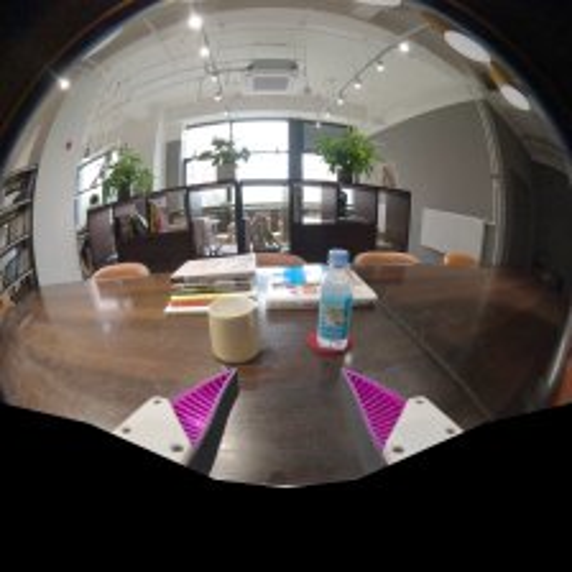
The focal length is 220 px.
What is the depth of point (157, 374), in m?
0.31
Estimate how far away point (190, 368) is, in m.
0.33
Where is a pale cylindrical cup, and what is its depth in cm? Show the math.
Location: (233, 320)
Edges: (210, 329), (259, 329)
Apparent size = 259 − 210 = 49 px
Actual size ≈ 8.0 cm
Distance from the camera = focal length × actual size ÷ apparent size = 220 × 8.0 ÷ 49 = 35.9 cm
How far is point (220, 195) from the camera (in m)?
5.39
